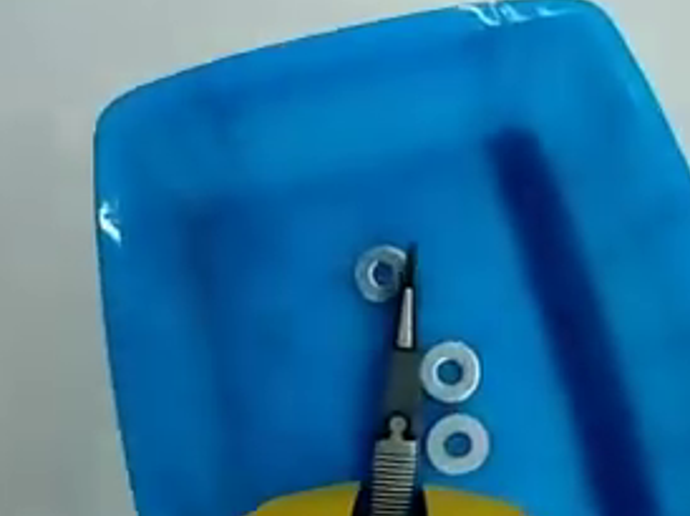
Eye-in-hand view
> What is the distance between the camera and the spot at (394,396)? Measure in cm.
Roughly 12.8 centimeters.
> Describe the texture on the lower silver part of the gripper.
It has a row of closely spaced horizontal ridges.
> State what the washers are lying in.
The washers are lying in a blue container.
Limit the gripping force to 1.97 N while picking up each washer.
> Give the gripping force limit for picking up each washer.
The gripping force limit is 1.97 N.
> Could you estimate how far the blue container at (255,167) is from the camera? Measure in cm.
Roughly 14.0 centimeters.
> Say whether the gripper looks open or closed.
The gripper looks closed, with its tip narrowing to a single point.
